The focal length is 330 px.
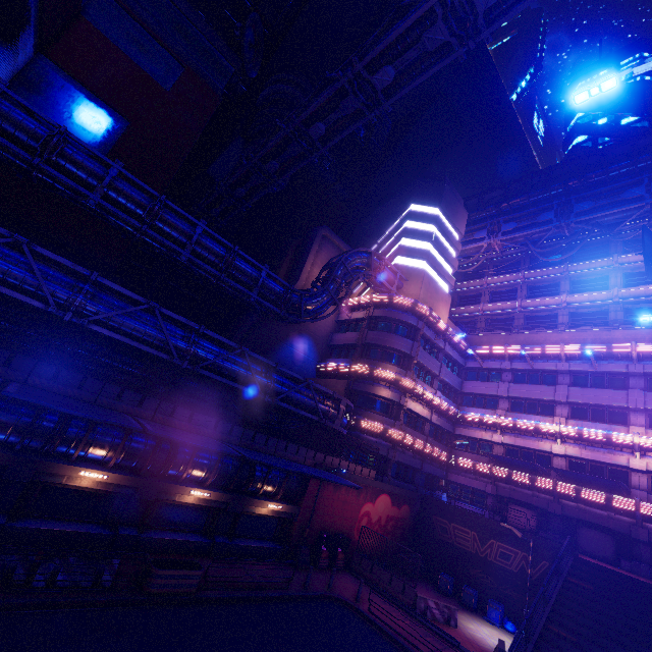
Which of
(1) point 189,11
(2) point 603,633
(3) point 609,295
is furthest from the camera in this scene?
(3) point 609,295

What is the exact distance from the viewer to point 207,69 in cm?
3222

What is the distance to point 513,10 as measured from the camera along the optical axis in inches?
481

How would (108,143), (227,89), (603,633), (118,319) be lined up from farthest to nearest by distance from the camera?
1. (227,89)
2. (108,143)
3. (603,633)
4. (118,319)

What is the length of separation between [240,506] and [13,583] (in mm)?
9880

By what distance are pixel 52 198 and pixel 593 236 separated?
56524 millimetres

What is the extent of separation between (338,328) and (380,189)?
3836 centimetres

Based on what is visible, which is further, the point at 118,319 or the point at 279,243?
the point at 279,243

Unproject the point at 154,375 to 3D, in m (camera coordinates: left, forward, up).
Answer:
(9.12, 17.33, -2.63)

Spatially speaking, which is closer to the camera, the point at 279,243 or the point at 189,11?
the point at 189,11

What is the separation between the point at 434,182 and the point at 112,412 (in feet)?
131

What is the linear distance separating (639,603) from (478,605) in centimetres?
988

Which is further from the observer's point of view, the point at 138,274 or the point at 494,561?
the point at 138,274

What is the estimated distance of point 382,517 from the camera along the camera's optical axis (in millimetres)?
26484

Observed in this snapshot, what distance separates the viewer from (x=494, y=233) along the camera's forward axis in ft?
149

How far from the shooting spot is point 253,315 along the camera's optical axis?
29.8m

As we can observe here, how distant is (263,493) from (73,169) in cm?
2089

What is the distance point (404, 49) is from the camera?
1480 cm

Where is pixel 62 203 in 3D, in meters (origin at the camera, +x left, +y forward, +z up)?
(19.16, 23.72, 8.93)

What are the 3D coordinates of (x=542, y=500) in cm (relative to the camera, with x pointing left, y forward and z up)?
(-1824, 2747, -1472)

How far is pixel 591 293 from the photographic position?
1508 inches

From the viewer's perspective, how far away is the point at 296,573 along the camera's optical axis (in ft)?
62.7

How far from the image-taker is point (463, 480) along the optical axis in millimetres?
32469
